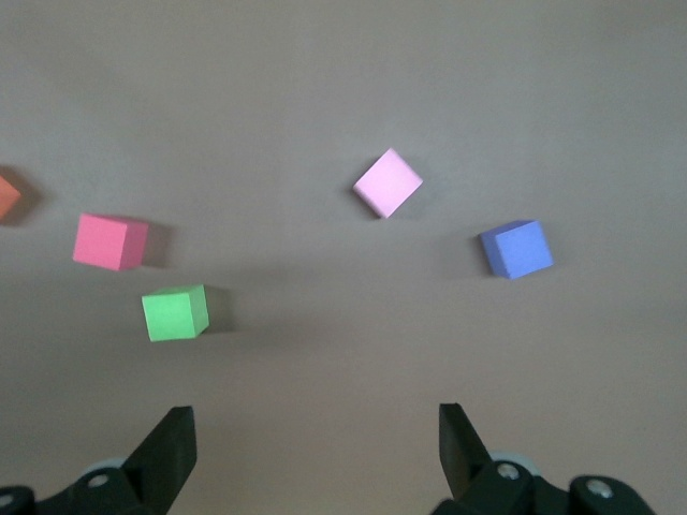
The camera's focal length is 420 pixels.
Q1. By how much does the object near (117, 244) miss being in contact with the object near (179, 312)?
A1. Around 0.041 m.

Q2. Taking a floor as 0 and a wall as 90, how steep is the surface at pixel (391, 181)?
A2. Around 1 degree.

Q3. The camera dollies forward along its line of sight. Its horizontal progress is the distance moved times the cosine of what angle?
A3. Around 84 degrees.

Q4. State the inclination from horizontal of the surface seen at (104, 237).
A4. Around 2 degrees.

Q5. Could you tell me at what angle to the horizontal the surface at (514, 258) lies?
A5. Around 2 degrees.

